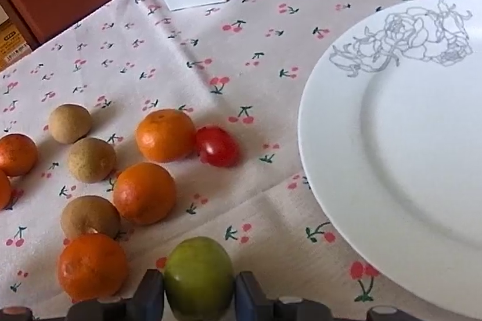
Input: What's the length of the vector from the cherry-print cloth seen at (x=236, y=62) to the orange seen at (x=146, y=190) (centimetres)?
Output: That's roughly 12.2 cm.
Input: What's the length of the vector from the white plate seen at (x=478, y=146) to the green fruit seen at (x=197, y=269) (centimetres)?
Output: That's roughly 14.4 cm.
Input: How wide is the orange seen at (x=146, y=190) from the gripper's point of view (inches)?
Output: About 1.2 in, judging by the image.
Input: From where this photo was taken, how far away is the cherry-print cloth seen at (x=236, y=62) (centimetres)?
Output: The cherry-print cloth seen at (x=236, y=62) sits about 27.8 cm away.
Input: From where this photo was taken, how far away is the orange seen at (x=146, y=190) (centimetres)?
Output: It's about 20.4 cm away.
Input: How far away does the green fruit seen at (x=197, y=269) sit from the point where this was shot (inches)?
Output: It's 5.4 in away.
